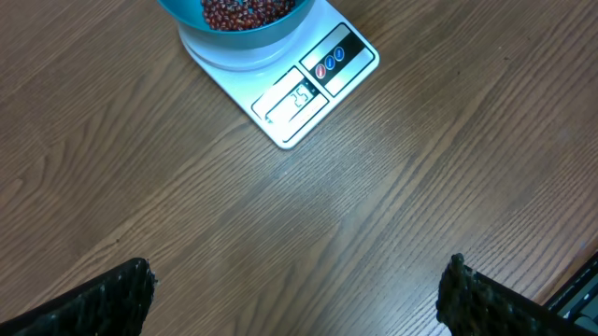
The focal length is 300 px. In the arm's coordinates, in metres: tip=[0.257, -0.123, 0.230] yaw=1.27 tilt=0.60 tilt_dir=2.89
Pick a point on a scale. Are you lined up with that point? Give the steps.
Scale: pixel (287, 79)
Going straight down, the gripper lands at: (306, 230)
Offset right in the image ≈ -0.021 m
Offset up in the image ≈ 0.162 m
Image right, in the arm's axes = (cos(yaw), sin(yaw)) = (cos(1.27), sin(1.27)) = (0.296, 0.955)
Image up, in the arm's axes = (-sin(yaw), cos(yaw)) = (-0.955, 0.296)
Move = offset right × image right + offset up × image up = -0.021 × (0.296, 0.955) + 0.162 × (-0.955, 0.296) = (-0.161, 0.028) m
Target = tip + move = (0.257, -0.123) + (-0.161, 0.028) = (0.096, -0.095) m
Length of the move = √((-0.161)² + 0.028²) = 0.163 m
Lined up (within 0.02 m)? 0.163 ≥ 0.02, so no
